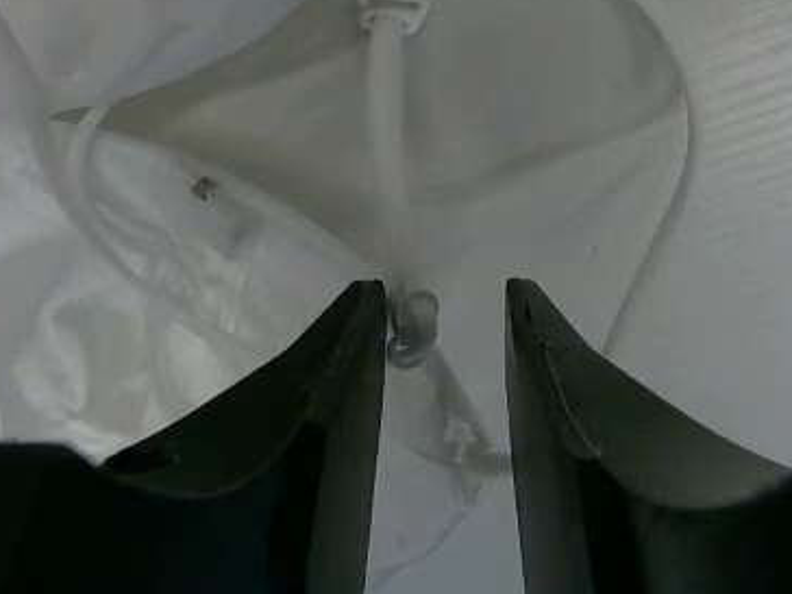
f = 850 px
Q1. Which way should I jog the tool to line it up with the strap near x=384, y=107, left or right?
A1. left

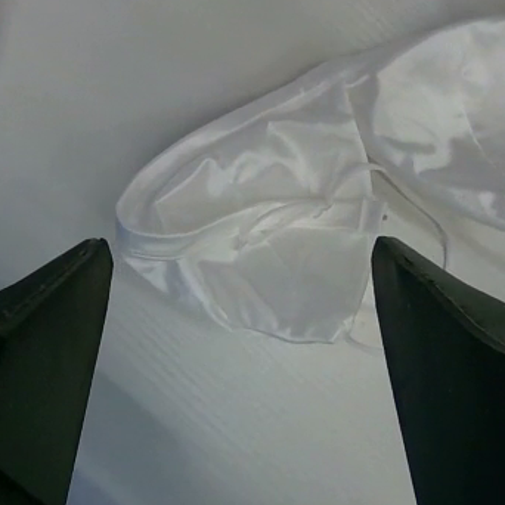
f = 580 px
Q2. Which way should I jog the tool to line it up with the bra near x=405, y=157, left or right?
A2. right

